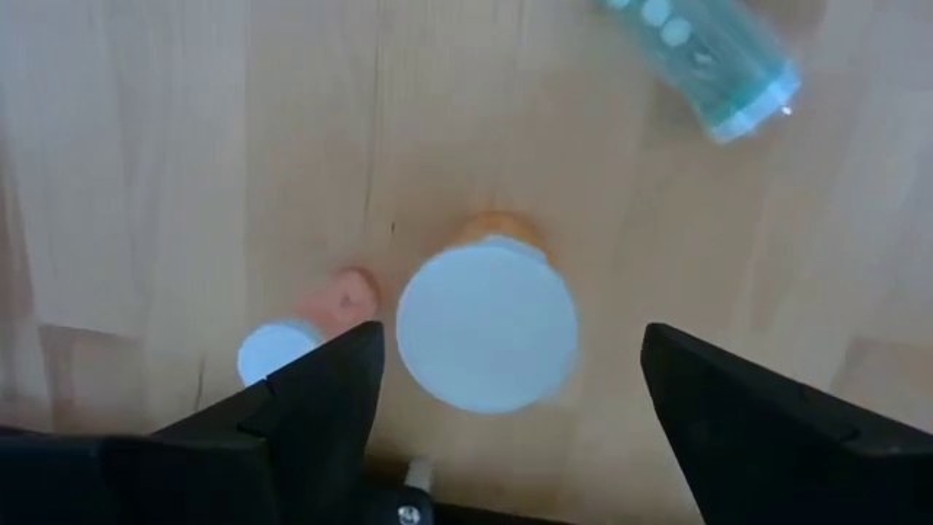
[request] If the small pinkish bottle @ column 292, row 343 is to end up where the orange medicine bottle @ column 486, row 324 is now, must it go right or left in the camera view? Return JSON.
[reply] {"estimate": "right"}
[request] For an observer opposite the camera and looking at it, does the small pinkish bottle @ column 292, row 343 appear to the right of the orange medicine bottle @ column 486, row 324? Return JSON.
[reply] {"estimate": "yes"}
